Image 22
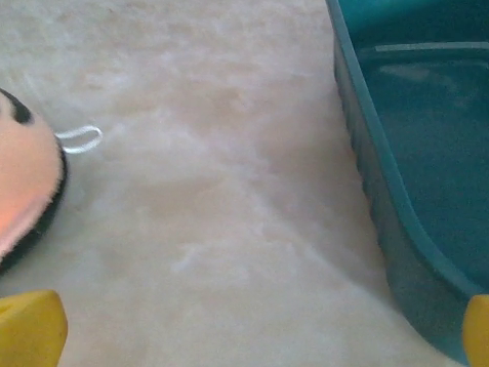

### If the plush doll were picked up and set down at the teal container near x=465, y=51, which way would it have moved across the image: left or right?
right

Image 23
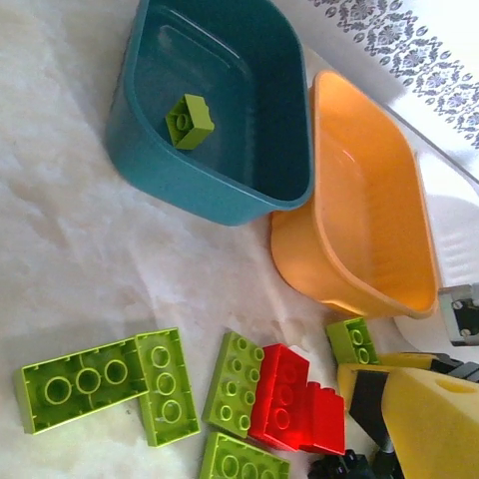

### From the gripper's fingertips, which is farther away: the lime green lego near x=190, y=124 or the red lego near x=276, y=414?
the lime green lego

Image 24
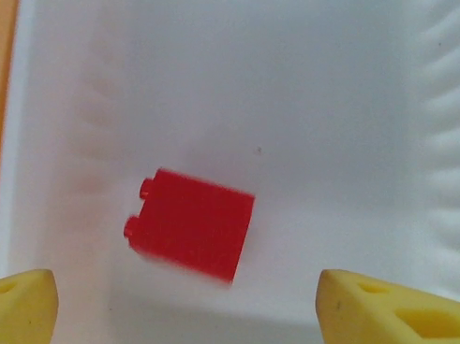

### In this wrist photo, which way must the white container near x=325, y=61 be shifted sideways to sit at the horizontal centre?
left

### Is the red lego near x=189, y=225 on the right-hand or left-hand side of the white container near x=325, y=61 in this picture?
left

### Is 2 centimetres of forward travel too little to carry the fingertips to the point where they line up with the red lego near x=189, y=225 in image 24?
yes

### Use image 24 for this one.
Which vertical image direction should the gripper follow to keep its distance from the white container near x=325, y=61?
down

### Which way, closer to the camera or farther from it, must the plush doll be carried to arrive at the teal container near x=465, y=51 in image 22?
farther

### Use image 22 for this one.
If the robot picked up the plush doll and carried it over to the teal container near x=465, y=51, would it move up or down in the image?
up

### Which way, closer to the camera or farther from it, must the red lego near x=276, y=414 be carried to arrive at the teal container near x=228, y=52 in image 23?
farther

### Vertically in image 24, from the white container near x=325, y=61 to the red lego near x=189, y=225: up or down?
down

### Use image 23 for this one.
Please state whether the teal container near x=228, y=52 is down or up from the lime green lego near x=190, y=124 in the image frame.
up

